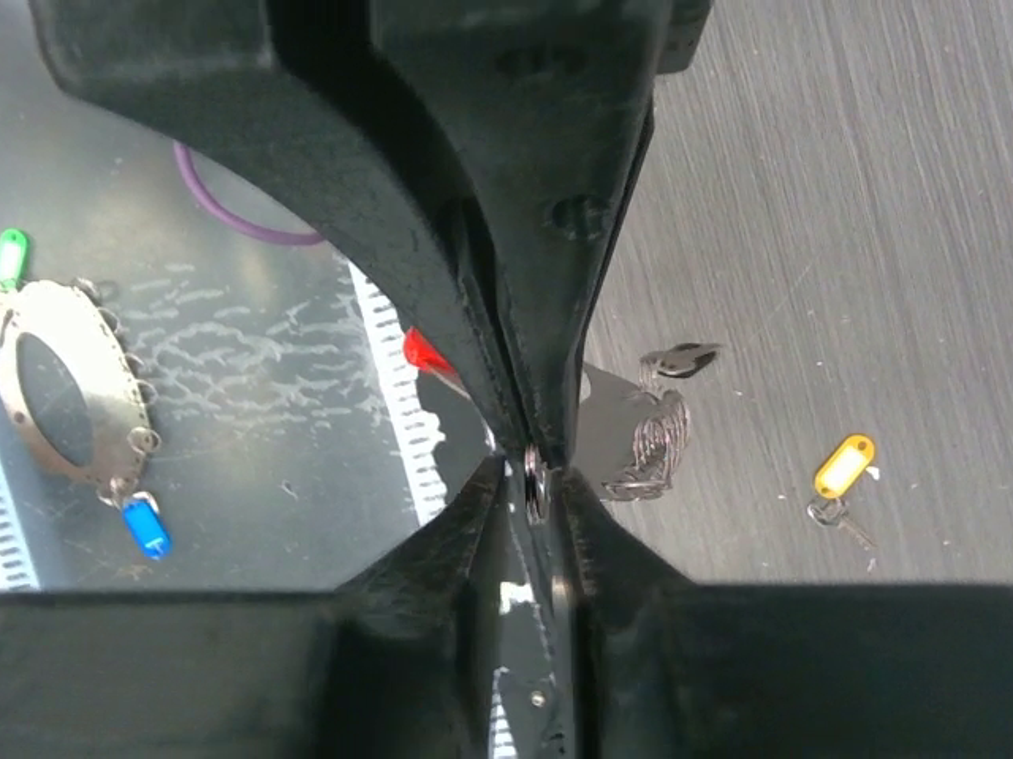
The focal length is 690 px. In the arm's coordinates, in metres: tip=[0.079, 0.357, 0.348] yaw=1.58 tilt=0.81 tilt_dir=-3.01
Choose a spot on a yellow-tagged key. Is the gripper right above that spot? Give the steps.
Yellow-tagged key: pixel (853, 454)
Going straight down, the gripper lands at: (597, 381)
Gap right in the image ≈ 0.173 m
Gap up in the image ≈ -0.049 m
Image right, in the arm's axes = (cos(yaw), sin(yaw)) = (cos(1.58), sin(1.58)) = (-0.009, 1.000)
Image up, in the arm's axes = (-sin(yaw), cos(yaw)) = (-1.000, -0.009)
Move = gap right × image right + gap up × image up = 0.173 × (-0.009, 1.000) + (-0.049) × (-1.000, -0.009) = (0.047, 0.173) m
Goal = tip + move = (0.079, 0.357) + (0.047, 0.173) = (0.126, 0.530) m
Length of the move = √(0.047² + 0.173²) = 0.179 m
Lined up (within 0.02 m)? 0.179 ≥ 0.02, so no
